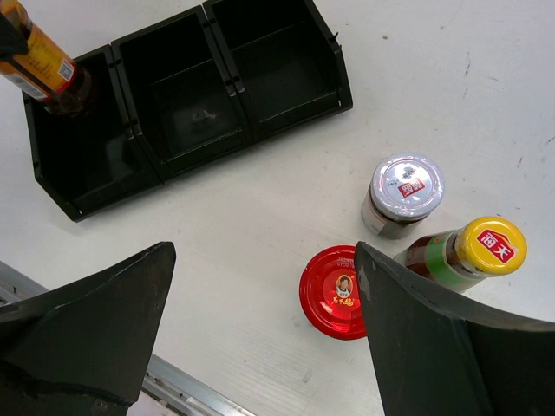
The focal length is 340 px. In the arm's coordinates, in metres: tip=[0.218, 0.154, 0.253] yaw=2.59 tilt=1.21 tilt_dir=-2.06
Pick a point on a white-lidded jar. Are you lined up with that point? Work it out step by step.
White-lidded jar: pixel (407, 191)
Spot straight below the gripper: (304, 296)
Gap right in the image ≈ 0.096 m
Gap up in the image ≈ 0.079 m
Image right, in the arm's axes = (cos(yaw), sin(yaw)) = (cos(2.59), sin(2.59)) = (-0.852, 0.524)
Image up, in the arm's axes = (-sin(yaw), cos(yaw)) = (-0.524, -0.852)
Move = gap right · image right + gap up · image up = 0.096 · (-0.852, 0.524) + 0.079 · (-0.524, -0.852) = (-0.123, -0.017) m
New position = tip + move = (0.218, 0.154) + (-0.123, -0.017) = (0.095, 0.137) m
Distance to move = √((-0.123)² + (-0.017)²) = 0.124 m
Lined up (within 0.02 m)? 0.124 ≥ 0.02, so no
